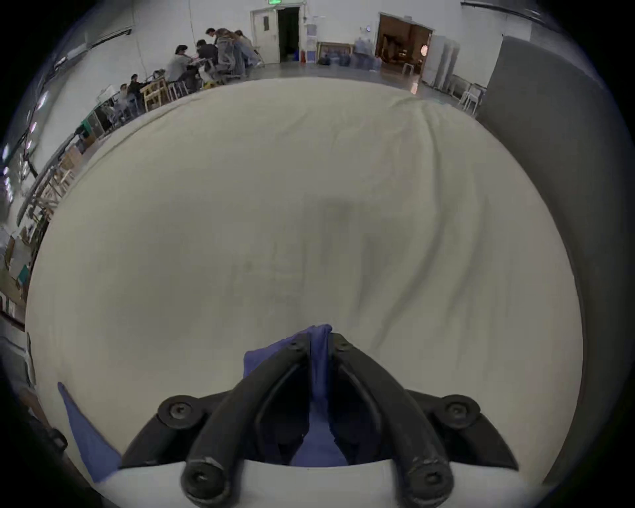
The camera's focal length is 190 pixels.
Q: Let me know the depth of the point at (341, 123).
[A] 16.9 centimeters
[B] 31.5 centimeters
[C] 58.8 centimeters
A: B
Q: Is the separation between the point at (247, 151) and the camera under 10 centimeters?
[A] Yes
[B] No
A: B
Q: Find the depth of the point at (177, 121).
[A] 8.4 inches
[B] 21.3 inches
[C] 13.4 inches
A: C
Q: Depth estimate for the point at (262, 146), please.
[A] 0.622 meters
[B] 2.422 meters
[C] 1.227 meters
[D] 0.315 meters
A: D
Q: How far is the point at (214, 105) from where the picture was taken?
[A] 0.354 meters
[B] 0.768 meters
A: A
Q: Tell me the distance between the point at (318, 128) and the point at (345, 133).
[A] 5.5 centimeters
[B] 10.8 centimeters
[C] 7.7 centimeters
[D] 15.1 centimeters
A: A
